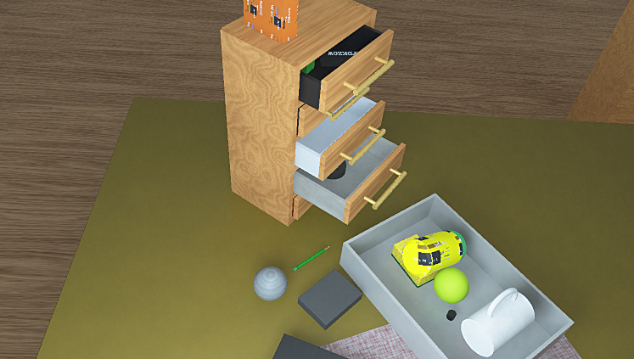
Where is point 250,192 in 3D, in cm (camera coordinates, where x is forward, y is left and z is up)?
(118.2, 14.9, -2.9)

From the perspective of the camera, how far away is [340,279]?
3.472 feet

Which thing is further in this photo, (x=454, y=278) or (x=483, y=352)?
(x=454, y=278)

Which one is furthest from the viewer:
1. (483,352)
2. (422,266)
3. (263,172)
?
(263,172)

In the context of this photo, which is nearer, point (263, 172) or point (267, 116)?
point (267, 116)

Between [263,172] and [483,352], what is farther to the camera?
[263,172]

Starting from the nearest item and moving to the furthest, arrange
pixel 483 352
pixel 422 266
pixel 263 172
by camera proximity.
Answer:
pixel 483 352, pixel 422 266, pixel 263 172

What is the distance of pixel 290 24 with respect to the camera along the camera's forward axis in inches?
35.25

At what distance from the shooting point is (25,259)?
6.385 feet

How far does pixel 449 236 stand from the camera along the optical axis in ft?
3.419

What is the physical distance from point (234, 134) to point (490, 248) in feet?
1.907

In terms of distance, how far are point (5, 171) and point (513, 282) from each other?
2.089m

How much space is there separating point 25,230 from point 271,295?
4.778 ft

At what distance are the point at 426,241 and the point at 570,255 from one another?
16.07 inches

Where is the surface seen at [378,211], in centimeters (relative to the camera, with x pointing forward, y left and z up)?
(121.9, -14.5, -7.6)

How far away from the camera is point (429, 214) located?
1207 millimetres

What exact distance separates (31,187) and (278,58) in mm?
1725

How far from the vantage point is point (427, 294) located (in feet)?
3.508

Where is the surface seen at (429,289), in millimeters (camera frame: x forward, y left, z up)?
(1077, -232, -229)

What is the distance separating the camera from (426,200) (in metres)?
1.150

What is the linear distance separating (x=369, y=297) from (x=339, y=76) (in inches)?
17.66

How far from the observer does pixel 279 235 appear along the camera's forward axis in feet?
3.779

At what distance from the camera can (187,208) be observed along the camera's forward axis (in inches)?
46.72
